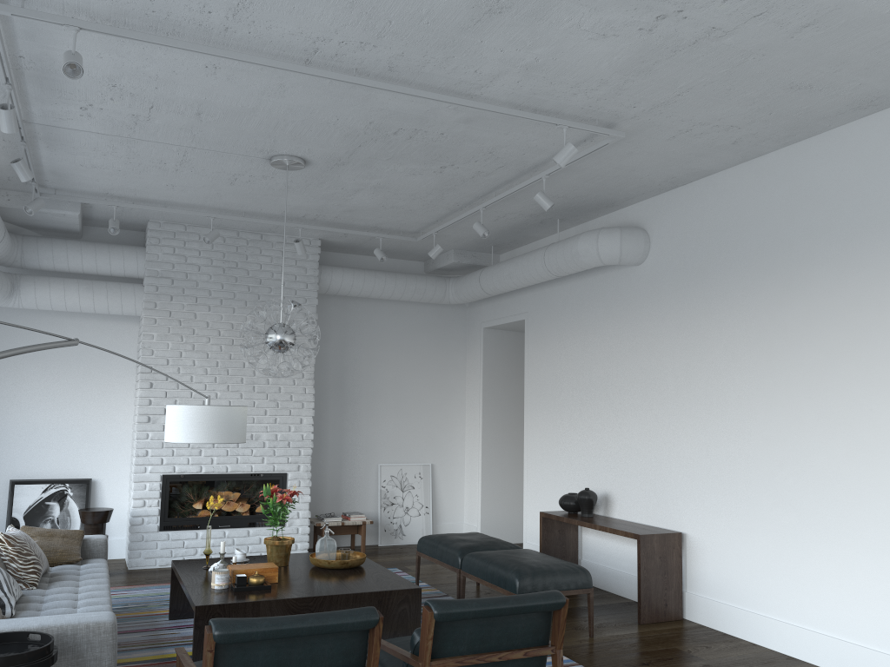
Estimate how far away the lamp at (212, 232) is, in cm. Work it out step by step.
Edges: (213, 218), (204, 242)
True size ≈ 23.0 cm
Size in pixels = √((213 - 204)² + (242 - 218)²) = 26 px
Focal length ≈ 770 px
Depth = focal length · true size / size in pixels = 770 · 23.0 / 26 = 681.2 cm
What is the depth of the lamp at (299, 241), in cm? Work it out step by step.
Edges: (300, 228), (307, 256)
True size ≈ 27.0 cm
Size in pixels = √((307 - 300)² + (256 - 228)²) = 29 px
Depth = focal length · true size / size in pixels = 770 · 27.0 / 29 = 716.9 cm
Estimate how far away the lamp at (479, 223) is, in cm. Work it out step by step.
Edges: (480, 209), (488, 236)
True size ≈ 23.6 cm
Size in pixels = √((488 - 480)² + (236 - 209)²) = 28 px
Depth = focal length · true size / size in pixels = 770 · 23.6 / 28 = 649.0 cm
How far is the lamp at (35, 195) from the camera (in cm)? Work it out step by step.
Edges: (37, 184), (27, 215)
True size ≈ 25.1 cm
Size in pixels = √((37 - 27)² + (215 - 184)²) = 33 px
Depth = focal length · true size / size in pixels = 770 · 25.1 / 33 = 585.7 cm
